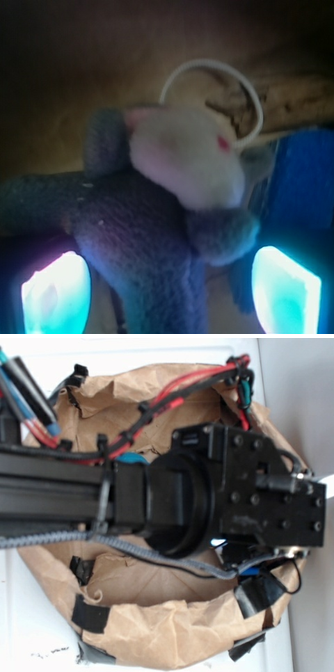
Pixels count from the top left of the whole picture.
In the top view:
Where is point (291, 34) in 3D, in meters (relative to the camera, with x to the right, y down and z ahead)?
(0.051, -0.054, 0.089)

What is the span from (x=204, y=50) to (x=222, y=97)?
0.71 inches

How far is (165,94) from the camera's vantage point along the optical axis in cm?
8.5

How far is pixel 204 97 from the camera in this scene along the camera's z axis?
0.088 m

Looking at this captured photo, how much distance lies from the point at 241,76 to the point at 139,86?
0.039m

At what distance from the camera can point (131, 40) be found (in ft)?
0.266

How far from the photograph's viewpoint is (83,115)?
0.262 ft

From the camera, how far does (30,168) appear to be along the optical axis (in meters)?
0.078

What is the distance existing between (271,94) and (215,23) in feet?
0.110

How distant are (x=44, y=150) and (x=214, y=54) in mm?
71

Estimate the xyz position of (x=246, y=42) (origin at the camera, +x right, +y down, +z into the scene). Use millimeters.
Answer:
(30, -47, 86)

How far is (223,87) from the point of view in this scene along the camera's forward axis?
8.8cm

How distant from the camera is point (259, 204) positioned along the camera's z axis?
8.6 centimetres

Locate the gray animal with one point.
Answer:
(153, 223)

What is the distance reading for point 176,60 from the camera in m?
0.083

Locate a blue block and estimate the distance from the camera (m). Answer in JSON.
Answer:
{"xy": [310, 175], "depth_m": 0.081}
